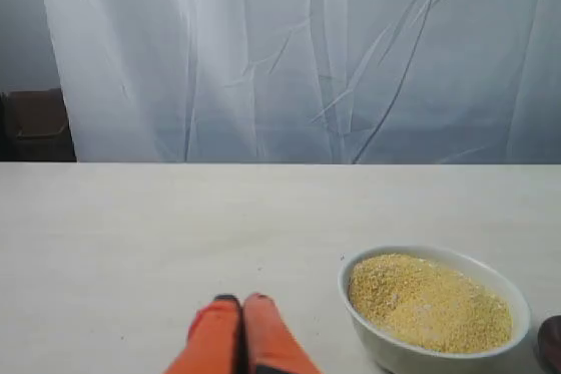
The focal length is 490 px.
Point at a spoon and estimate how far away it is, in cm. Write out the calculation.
Position in the image: (551, 346)
Opposite edges: (548, 317), (548, 372)
Size in pixels = 372 - 317 = 55 px
Real size ≈ 4.3 cm
Distance from the camera = focal length × real size / size in pixels = 490 × 4.3 / 55 = 38.3 cm
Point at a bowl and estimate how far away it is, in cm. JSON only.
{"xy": [433, 316], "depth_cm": 34.1}
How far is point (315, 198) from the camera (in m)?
0.599
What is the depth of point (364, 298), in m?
0.368
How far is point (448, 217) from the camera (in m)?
0.548
